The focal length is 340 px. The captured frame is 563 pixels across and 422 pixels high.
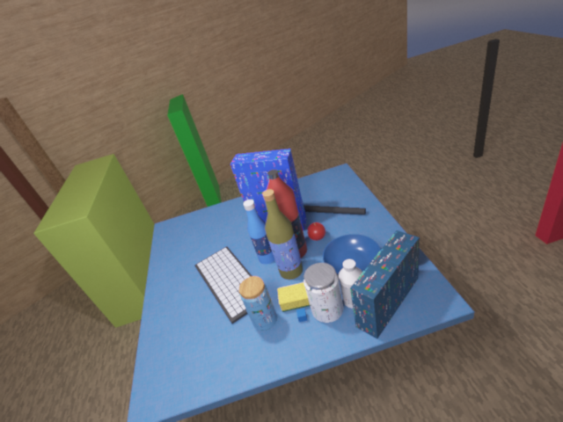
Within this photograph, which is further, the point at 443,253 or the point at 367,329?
the point at 443,253

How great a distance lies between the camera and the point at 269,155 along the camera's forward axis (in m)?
1.079

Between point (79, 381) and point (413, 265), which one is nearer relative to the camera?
point (413, 265)

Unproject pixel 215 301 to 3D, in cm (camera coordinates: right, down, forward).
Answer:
(-19.9, 27.7, 103.8)

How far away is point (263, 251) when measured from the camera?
42.68 inches

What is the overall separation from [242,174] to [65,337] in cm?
205.0

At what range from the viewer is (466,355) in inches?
64.95

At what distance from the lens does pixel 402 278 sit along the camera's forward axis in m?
0.842

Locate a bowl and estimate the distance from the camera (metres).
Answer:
[350, 250], 1.078 metres

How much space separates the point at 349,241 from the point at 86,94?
7.637 feet

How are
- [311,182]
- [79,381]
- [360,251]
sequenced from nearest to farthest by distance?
1. [360,251]
2. [311,182]
3. [79,381]

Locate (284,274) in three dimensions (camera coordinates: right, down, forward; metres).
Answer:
(0.009, 0.193, 1.034)

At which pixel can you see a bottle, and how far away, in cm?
(281, 239), 94.4 cm

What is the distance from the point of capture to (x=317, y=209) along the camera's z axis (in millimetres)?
1256

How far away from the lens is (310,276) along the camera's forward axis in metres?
0.842

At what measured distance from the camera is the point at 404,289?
87.7 centimetres

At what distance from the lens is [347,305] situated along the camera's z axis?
91.8cm

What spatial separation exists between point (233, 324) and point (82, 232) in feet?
4.275

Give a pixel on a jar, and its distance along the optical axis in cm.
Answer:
(324,292), 81.9 cm

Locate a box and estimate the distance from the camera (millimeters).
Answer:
(385, 283), 766 millimeters

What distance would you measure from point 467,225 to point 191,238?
1.889m
